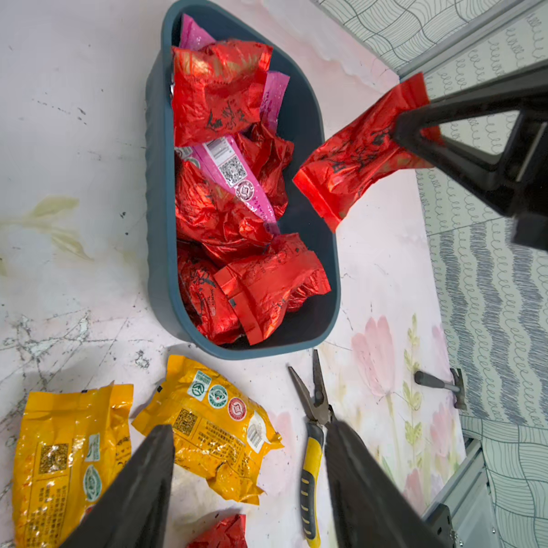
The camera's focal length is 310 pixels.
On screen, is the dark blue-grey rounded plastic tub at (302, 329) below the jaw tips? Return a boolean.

False

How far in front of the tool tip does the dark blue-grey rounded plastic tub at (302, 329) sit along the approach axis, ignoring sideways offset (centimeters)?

Around 14.9 centimeters

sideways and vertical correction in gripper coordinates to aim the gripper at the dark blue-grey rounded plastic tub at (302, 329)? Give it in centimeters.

4.5 centimeters right, then 7.5 centimeters down

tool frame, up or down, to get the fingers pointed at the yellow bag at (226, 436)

Down

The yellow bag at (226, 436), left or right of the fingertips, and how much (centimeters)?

1.6 centimeters left

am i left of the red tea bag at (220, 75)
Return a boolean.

False

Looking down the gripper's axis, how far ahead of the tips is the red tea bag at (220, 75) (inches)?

Around 6.5 inches

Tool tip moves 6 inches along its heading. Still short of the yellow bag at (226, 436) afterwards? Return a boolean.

False

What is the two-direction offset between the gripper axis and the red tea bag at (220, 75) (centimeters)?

1.9 centimeters left, then 10.2 centimeters up

